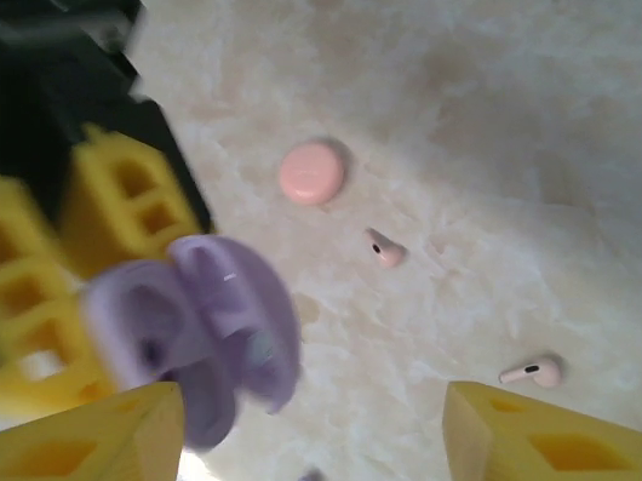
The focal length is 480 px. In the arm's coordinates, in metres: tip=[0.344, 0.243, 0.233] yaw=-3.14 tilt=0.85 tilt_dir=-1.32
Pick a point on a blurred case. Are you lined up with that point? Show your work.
Blurred case: at (196, 330)
Spot straight below the gripper: (411, 406)
Offset right in the picture: about -0.030 m
Offset up in the picture: about 0.017 m
Picture right, in the arm's axes = (cos(yaw), sin(yaw)) = (cos(-3.14), sin(-3.14)) = (-1.000, -0.002)
Picture up, in the arm's axes = (-sin(yaw), cos(yaw)) = (0.002, -1.000)
Move = offset right * picture right + offset up * picture up = -0.030 * (-1.000, -0.002) + 0.017 * (0.002, -1.000) = (0.030, -0.017) m
Target = tip + move = (0.344, 0.243) + (0.030, -0.017) = (0.374, 0.226) m
Distance to move = sqrt(0.030^2 + (-0.017)^2) = 0.034 m
Lined up (within 0.02 m)? 0.034 >= 0.02, so no
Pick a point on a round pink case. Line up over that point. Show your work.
Round pink case: at (311, 172)
Spot straight below the gripper: (411, 406)
Offset right in the picture: about -0.057 m
Offset up in the picture: about 0.159 m
Picture right, in the arm's axes = (cos(yaw), sin(yaw)) = (cos(-3.14), sin(-3.14)) = (-1.000, -0.002)
Picture up, in the arm's axes = (-sin(yaw), cos(yaw)) = (0.002, -1.000)
Move = offset right * picture right + offset up * picture up = -0.057 * (-1.000, -0.002) + 0.159 * (0.002, -1.000) = (0.057, -0.159) m
Target = tip + move = (0.344, 0.243) + (0.057, -0.159) = (0.401, 0.084) m
Distance to move = sqrt(0.057^2 + (-0.159)^2) = 0.169 m
Lined up before moving (within 0.02 m)? 0.169 >= 0.02, so no
